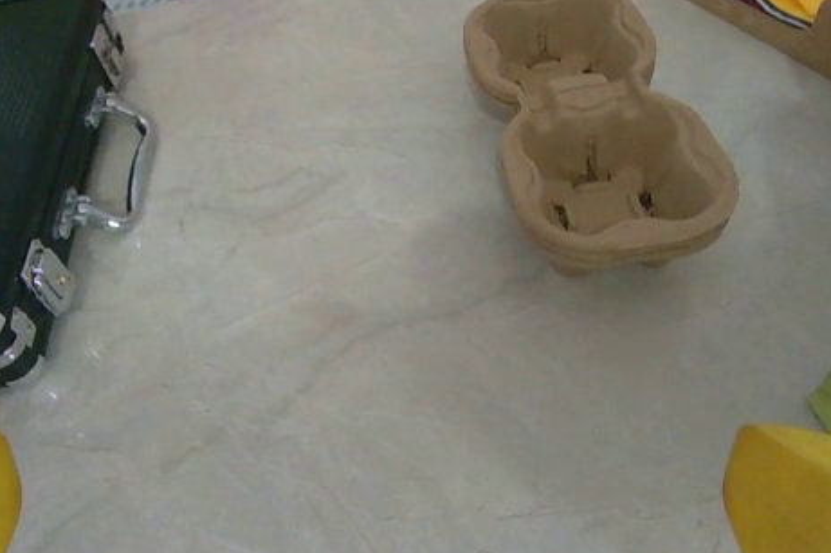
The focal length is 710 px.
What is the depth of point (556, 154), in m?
0.393
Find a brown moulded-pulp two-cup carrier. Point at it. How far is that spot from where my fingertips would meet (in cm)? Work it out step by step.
Where the fingertips would meet: at (368, 468), depth ≈ 9.3 cm
Brown moulded-pulp two-cup carrier: at (619, 179), depth ≈ 39.7 cm
Forward = object depth − fingertip depth = 39.7 − 9.3 = 30.4 cm
Right of the fingertips ≈ 14.3 cm
Down from the fingertips ≈ -4.7 cm
Straight-line distance = √(forward² + right² + down²) = √(30.4² + 14.3² + (-4.7)²) = 33.9 cm
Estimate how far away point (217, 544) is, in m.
0.313
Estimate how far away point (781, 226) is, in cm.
38.2
